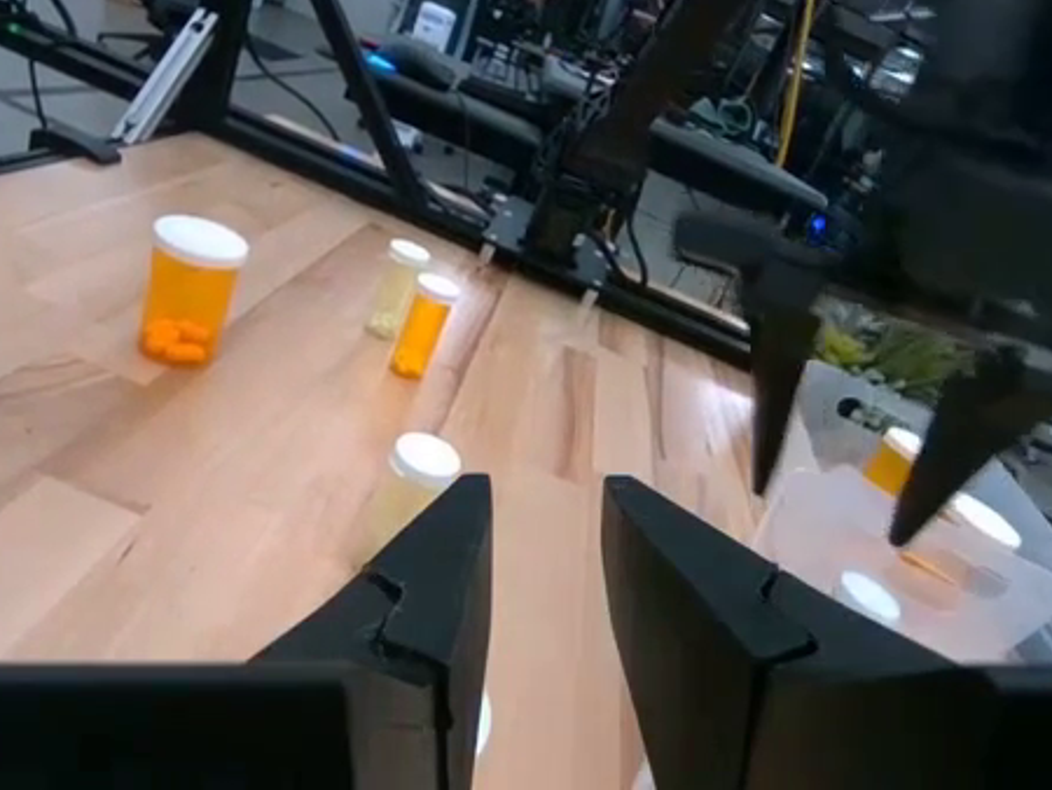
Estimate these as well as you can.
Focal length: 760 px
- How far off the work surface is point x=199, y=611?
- 0.0 centimeters
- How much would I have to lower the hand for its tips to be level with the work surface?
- 17.1 centimeters
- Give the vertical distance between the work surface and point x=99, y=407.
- 0.0 centimeters
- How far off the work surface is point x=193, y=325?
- 2.4 centimeters
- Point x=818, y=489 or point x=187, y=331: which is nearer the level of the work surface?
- point x=187, y=331
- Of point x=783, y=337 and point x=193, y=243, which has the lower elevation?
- point x=193, y=243
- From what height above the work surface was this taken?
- 22.9 centimeters
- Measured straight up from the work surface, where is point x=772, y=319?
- 16.6 centimeters
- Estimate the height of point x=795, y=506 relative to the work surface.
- 7.0 centimeters
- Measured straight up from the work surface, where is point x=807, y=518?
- 6.6 centimeters
